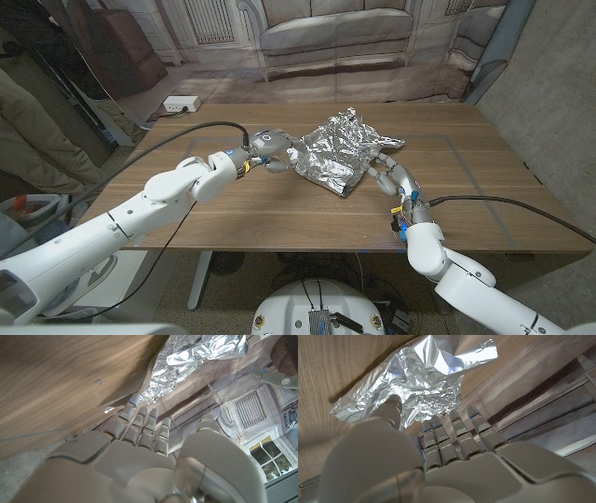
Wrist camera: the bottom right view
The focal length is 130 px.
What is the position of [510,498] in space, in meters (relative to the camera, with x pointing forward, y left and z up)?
(0.053, -0.025, -0.029)

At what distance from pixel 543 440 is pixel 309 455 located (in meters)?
0.789

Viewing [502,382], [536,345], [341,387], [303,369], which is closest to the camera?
[303,369]

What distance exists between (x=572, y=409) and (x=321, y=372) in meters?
0.609

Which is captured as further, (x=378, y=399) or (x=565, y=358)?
(x=565, y=358)

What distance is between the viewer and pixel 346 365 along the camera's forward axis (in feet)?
0.621

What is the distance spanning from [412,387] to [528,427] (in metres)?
0.457

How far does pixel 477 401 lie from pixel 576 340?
0.339 metres

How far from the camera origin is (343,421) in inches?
12.13

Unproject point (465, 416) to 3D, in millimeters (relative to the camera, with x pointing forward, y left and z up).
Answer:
(714, -94, 9)

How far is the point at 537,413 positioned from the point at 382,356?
20.20 inches

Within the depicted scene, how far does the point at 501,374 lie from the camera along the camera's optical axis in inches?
22.51

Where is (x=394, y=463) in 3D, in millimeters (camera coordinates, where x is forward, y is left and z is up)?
(45, 20, -15)

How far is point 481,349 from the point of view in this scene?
20.9 cm

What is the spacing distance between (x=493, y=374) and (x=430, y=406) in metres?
0.329

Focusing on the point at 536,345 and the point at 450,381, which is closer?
the point at 450,381

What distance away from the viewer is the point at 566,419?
44.3 cm

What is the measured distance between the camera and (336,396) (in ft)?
0.746

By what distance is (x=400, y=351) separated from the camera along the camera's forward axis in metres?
0.197

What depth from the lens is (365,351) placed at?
0.618ft

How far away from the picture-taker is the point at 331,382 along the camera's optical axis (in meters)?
0.197

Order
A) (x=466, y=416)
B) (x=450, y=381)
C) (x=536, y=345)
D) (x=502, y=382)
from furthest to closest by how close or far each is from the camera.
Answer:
(x=466, y=416), (x=502, y=382), (x=536, y=345), (x=450, y=381)
